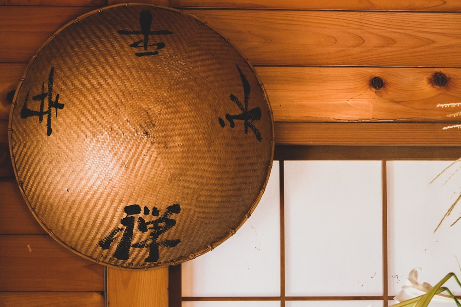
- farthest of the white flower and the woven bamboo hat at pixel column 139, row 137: The woven bamboo hat.
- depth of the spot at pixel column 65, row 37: 75.2 cm.
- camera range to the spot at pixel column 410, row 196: 92.3 cm.
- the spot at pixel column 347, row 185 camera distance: 92.0 cm.
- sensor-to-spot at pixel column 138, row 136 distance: 70.5 cm.
